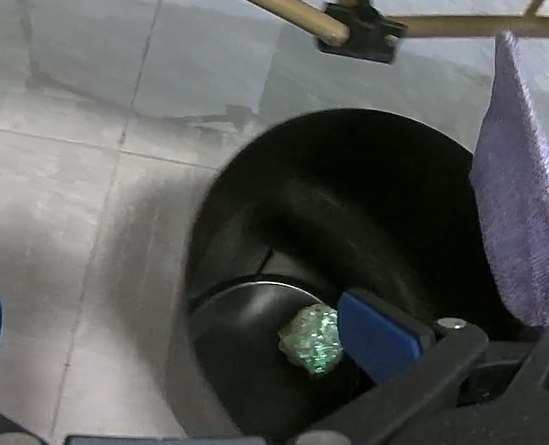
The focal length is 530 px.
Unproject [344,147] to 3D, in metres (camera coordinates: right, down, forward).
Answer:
(0.045, -0.046, 0.327)

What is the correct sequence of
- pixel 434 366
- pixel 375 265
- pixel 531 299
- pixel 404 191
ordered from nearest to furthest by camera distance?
pixel 434 366, pixel 531 299, pixel 404 191, pixel 375 265

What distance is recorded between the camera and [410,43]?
748 millimetres

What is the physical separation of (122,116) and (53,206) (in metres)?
0.14

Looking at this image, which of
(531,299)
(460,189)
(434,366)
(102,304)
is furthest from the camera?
(102,304)

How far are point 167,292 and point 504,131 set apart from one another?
384mm

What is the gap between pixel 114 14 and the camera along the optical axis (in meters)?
0.64

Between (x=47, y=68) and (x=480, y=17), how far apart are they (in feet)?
1.66

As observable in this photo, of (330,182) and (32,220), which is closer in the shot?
(330,182)

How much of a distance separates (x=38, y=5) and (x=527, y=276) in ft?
2.23

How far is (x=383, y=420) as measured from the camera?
2.85 inches

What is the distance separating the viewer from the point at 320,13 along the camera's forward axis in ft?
0.88

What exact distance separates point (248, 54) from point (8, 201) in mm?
354

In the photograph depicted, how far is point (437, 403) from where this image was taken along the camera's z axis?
82 millimetres

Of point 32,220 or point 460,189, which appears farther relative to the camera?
point 32,220

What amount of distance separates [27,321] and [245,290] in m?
0.21

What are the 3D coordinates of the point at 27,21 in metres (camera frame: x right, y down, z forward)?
(-0.321, -0.265, 0.606)

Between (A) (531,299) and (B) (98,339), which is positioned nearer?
(A) (531,299)

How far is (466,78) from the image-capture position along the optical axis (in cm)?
74.5

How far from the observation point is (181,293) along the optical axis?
0.758 feet

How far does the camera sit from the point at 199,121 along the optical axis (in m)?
0.60

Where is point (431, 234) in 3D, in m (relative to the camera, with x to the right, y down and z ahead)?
(0.113, 0.010, 0.368)

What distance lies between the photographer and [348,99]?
0.67 meters
